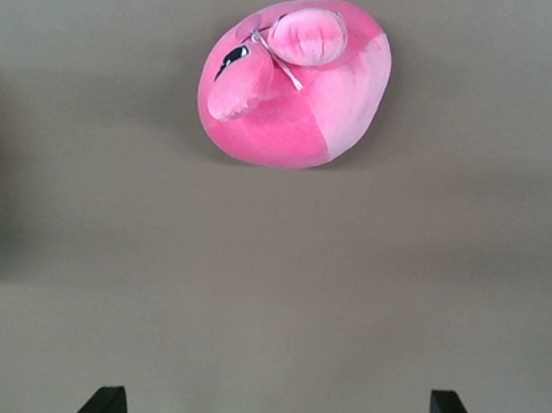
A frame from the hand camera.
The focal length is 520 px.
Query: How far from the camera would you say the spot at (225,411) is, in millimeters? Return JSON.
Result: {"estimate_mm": 692}
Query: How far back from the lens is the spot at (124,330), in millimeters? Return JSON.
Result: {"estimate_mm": 661}
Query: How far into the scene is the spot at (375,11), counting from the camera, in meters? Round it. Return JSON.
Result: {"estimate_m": 0.52}
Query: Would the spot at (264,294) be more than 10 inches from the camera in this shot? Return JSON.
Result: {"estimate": true}
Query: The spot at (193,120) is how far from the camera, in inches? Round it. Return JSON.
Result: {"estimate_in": 22}
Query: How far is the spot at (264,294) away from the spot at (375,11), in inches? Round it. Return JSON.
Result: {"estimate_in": 14}
